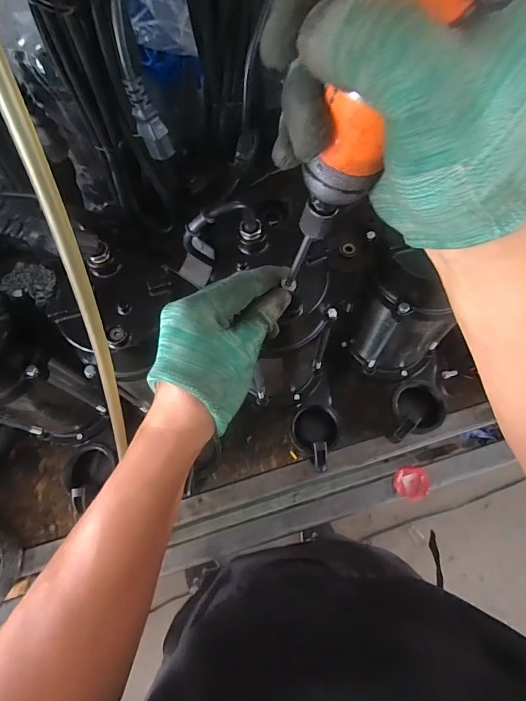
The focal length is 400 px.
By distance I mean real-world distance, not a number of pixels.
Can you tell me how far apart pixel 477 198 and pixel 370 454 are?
554 mm

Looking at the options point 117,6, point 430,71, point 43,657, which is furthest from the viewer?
point 117,6

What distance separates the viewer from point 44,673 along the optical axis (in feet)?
0.799

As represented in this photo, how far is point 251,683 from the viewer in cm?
24.1

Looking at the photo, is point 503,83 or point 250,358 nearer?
point 503,83

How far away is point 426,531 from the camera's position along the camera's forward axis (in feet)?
4.407

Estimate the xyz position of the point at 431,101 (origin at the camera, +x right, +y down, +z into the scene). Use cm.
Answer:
(5.2, -7.7, 12.4)

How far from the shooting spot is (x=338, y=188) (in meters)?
0.194

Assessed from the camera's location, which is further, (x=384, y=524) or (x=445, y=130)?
(x=384, y=524)

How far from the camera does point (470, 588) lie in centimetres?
129.6

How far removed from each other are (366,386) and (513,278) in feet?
1.760

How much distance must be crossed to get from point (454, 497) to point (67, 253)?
147.7 centimetres

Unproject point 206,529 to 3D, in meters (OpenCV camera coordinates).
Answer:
(-0.170, 0.536, 1.200)

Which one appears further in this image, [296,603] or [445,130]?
[296,603]

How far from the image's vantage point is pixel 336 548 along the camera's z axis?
1.608 feet

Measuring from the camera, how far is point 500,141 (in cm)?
14.0

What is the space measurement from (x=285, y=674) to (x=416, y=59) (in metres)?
0.313

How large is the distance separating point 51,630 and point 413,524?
1359 millimetres

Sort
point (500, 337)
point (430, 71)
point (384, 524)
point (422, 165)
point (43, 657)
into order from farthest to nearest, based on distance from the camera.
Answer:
point (384, 524) → point (43, 657) → point (500, 337) → point (422, 165) → point (430, 71)

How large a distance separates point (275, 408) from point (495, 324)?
49.8 cm

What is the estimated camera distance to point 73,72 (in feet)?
1.011

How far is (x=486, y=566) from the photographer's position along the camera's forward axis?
1280 mm

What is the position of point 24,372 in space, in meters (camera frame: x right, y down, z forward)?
(-0.242, 0.022, 0.407)
